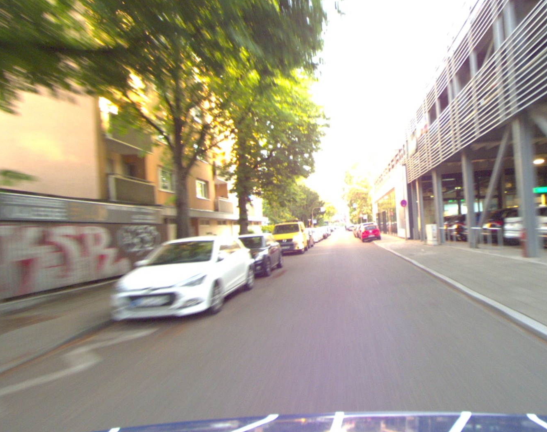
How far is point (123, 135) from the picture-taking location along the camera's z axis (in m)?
15.2

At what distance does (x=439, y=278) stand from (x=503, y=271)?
5.45ft

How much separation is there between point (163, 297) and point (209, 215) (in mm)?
20312

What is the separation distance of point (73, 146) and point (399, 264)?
45.4 ft

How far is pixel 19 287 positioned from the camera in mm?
9082

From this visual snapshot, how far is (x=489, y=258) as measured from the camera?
11444mm

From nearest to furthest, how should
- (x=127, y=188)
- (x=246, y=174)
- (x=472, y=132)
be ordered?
(x=472, y=132) < (x=127, y=188) < (x=246, y=174)

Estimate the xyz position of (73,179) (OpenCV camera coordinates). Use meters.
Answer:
(-7.72, -1.42, 16.86)

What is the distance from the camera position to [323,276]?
11.8 metres

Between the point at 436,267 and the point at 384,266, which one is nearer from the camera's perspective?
the point at 436,267

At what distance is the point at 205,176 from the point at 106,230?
16.7 m

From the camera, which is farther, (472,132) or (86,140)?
(86,140)

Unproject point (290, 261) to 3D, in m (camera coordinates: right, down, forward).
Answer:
(1.04, 2.24, 18.49)

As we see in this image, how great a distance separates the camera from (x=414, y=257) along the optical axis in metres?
14.7

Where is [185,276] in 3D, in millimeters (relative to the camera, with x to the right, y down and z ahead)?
(-1478, 1103, 7144)

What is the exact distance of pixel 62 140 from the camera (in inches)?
668

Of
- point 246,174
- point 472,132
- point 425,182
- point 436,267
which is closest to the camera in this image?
point 436,267

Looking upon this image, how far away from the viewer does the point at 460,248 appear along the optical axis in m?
16.2

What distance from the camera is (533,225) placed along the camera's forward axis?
9745 millimetres

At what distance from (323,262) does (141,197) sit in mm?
9252

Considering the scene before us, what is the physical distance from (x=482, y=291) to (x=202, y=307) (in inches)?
221

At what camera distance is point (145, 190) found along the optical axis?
64.3ft

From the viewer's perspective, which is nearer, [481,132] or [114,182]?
[481,132]
